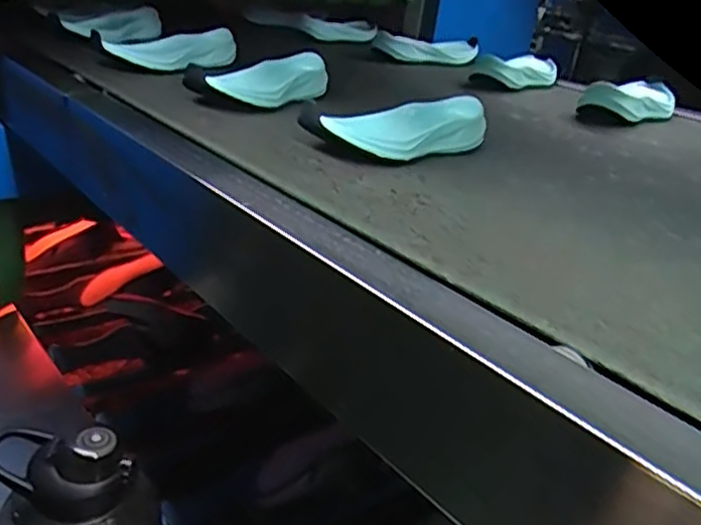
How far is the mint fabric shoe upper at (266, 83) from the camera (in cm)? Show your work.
Edges: (209, 86), (323, 58)
Physical span ≈ 13.0 cm
Span in pixels = √((323 − 209)² + (86 − 58)²) = 117 px
Focal length ≈ 690 px
Depth = focal length × physical span / span in pixels = 690 × 13.0 / 117 = 76.7 cm
